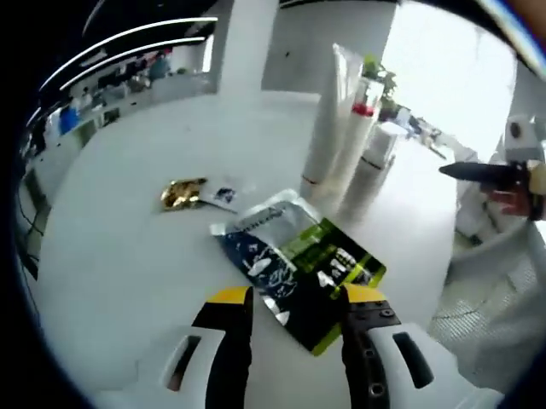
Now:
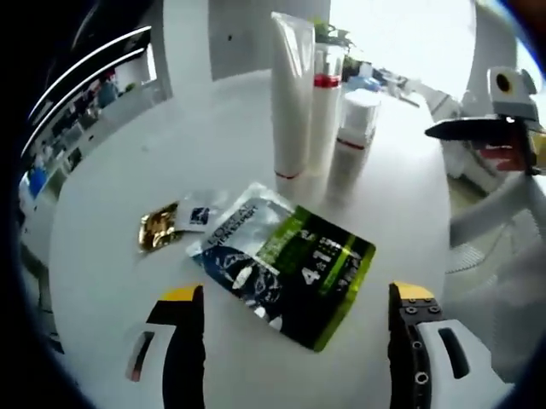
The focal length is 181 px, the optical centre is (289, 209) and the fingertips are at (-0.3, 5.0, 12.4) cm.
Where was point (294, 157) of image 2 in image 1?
[322, 166]
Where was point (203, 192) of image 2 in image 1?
[234, 178]
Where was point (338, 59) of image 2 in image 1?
[377, 94]
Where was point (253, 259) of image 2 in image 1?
[275, 252]
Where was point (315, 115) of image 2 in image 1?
[347, 135]
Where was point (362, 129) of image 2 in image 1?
[382, 153]
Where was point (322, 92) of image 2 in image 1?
[357, 118]
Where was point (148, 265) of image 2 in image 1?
[165, 223]
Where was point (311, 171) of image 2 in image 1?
[334, 181]
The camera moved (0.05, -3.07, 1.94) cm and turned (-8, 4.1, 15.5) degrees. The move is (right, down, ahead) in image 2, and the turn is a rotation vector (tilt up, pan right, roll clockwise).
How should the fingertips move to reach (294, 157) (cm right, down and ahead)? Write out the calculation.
In image 1: (322, 166)
Lens distortion: small
With the camera's turn undone = (322, 166) rotated by (8, -4.1, -15.5) degrees = (294, 133)
Disparity in y = 133 - 157 = -24 px
Pixels from centre = 133 - 209 = -76 px
Depth = (focal length * move down - pixels from centre * move ahead) / disparity = (181 * (-3.07) - (-76) * 1.94) / (-24) = (-555.67 - (-147.44)) / (-24) = -408.23 / (-24) = 17.0 cm
Right of the camera ~ 0.5 cm
Down from the camera ~ -5.1 cm
From the fingertips = (right, down, depth) - fingertips = (0.5, -5.1, 17.0) - (-0.3, 5.0, 12.4) = (0.8, -10.1, 4.6) cm
Between the fingers? no
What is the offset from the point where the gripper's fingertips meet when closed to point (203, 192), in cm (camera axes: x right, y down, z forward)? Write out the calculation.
In image 1: (234, 178)
Lens distortion: small
With the camera's turn undone = (234, 178) rotated by (8, -4.1, -15.5) degrees = (208, 169)
Disparity in y = 169 - 192 = -23 px
Pixels from centre = 169 - 209 = -40 px
Depth = (focal length * move down - pixels from centre * move ahead) / disparity = (181 * (-3.07) - (-40) * 1.94) / (-23) = (-555.67 - (-77.6)) / (-23) = -478.07 / (-23) = 20.8 cm
Right of the camera ~ -10.8 cm
Down from the camera ~ -2.1 cm
From the fingertips = (right, down, depth) - fingertips = (-10.8, -2.1, 20.8) - (-0.3, 5.0, 12.4) = (-10.5, -7.1, 8.4) cm
Between the fingers? no
